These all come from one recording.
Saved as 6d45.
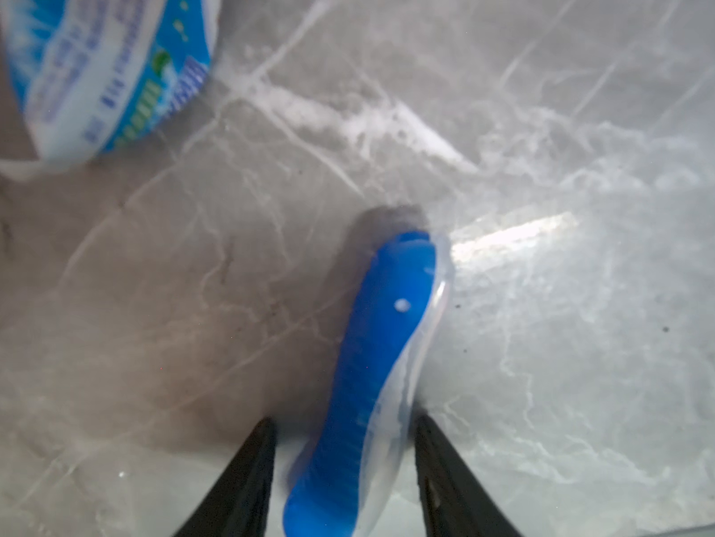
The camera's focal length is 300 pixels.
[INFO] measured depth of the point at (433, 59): 60 millimeters
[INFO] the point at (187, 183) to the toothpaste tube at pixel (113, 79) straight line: 23 millimeters
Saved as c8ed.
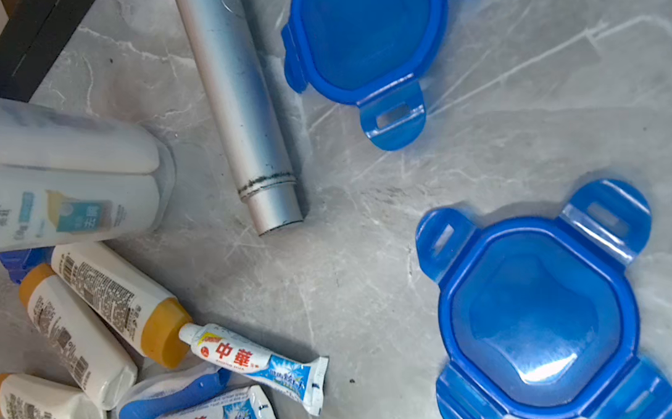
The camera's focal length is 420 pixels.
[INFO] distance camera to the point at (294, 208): 231 millimeters
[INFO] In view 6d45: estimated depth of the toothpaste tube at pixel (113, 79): 47 millimeters
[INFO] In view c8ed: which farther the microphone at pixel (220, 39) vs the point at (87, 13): The point at (87, 13)
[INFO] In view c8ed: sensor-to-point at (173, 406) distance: 293 millimeters
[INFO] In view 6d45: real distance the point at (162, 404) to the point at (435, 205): 96 millimeters
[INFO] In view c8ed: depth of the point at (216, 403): 278 millimeters
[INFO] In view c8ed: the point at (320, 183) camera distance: 241 millimeters
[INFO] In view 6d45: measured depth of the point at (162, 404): 90 millimeters
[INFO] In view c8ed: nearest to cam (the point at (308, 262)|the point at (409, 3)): The point at (409, 3)
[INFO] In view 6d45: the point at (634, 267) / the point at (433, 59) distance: 69 millimeters
